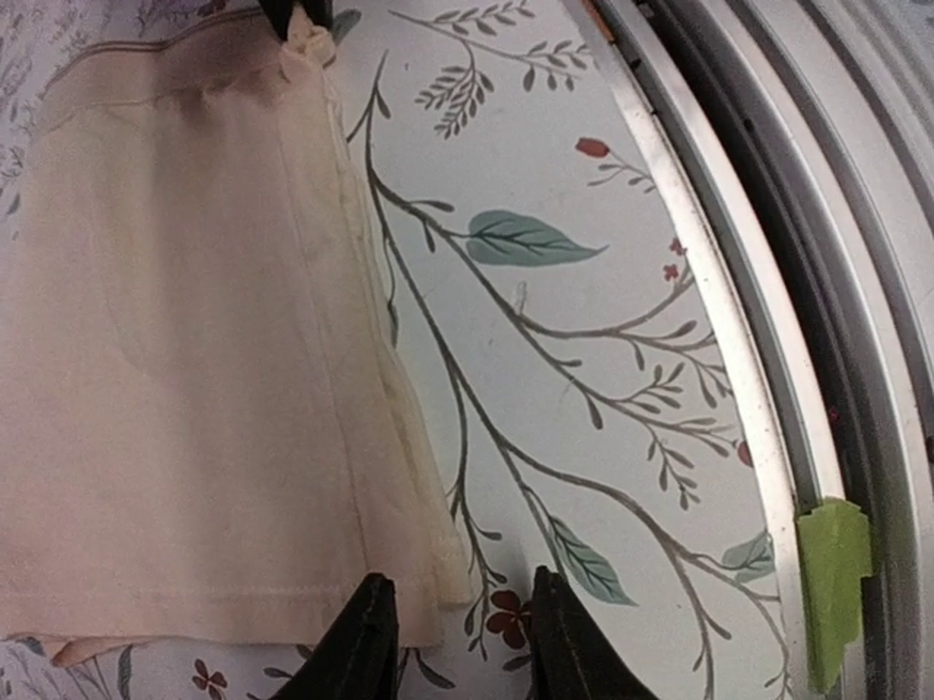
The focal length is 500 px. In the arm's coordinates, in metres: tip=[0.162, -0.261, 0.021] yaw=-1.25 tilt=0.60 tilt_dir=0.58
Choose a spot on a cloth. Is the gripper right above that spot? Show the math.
Cloth: at (175, 365)
Spot straight below the gripper: (478, 567)
Gap right in the picture ≈ -0.092 m
Gap up in the picture ≈ 0.050 m
Picture right, in the arm's axes = (cos(yaw), sin(yaw)) = (cos(-1.25), sin(-1.25)) = (0.315, -0.949)
Picture up, in the arm's axes = (-sin(yaw), cos(yaw)) = (0.949, 0.315)
Move = gap right × picture right + gap up × picture up = -0.092 × (0.315, -0.949) + 0.050 × (0.949, 0.315) = (0.018, 0.103) m
Goal = tip + move = (0.162, -0.261) + (0.018, 0.103) = (0.180, -0.158) m
Distance to move = √(0.018² + 0.103²) = 0.105 m
Lined up (within 0.02 m)? 0.105 ≥ 0.02, so no
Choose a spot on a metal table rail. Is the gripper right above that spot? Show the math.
Metal table rail: at (759, 321)
Spot straight below the gripper: (478, 567)
Gap right in the picture ≈ 0.079 m
Gap up in the picture ≈ 0.061 m
Picture right, in the arm's axes = (cos(yaw), sin(yaw)) = (cos(-1.25), sin(-1.25)) = (0.315, -0.949)
Picture up, in the arm's axes = (-sin(yaw), cos(yaw)) = (0.949, 0.315)
Move = gap right × picture right + gap up × picture up = 0.079 × (0.315, -0.949) + 0.061 × (0.949, 0.315) = (0.083, -0.056) m
Goal = tip + move = (0.162, -0.261) + (0.083, -0.056) = (0.245, -0.317) m
Distance to move = √(0.083² + (-0.056)²) = 0.100 m
Lined up (within 0.02 m)? 0.100 ≥ 0.02, so no
